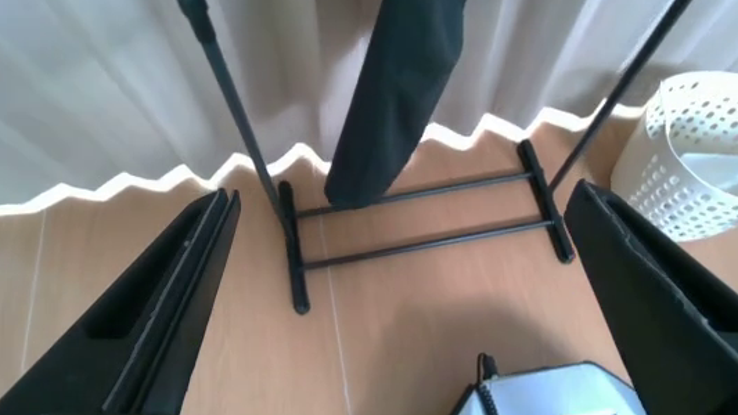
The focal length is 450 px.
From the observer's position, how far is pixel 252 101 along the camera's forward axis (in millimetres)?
1218

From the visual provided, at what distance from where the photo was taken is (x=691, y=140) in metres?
1.309

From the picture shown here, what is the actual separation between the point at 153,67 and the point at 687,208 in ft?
4.446

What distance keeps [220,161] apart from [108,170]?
0.347 m

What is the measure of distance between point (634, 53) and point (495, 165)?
1.674 feet

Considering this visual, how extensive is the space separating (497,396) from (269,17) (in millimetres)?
934

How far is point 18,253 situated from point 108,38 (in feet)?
2.744

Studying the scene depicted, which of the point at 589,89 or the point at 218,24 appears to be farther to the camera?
the point at 589,89

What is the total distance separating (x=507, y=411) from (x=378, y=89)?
0.694 m

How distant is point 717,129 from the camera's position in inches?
49.74

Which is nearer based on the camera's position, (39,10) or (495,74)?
(39,10)

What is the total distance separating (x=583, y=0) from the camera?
1036mm

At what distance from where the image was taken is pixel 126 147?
133.6 centimetres

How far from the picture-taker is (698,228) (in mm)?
1167

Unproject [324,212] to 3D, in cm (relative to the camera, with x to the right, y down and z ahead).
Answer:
(-14.1, 1.7, 142.5)

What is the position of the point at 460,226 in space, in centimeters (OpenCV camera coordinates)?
(28.9, 6.0, 142.3)

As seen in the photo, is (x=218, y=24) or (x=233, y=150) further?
(x=233, y=150)

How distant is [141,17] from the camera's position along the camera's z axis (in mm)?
963

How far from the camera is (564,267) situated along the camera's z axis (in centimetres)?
134.7

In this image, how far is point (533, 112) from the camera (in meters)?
1.418

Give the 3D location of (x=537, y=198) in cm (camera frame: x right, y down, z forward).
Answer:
(54.8, -2.8, 145.7)
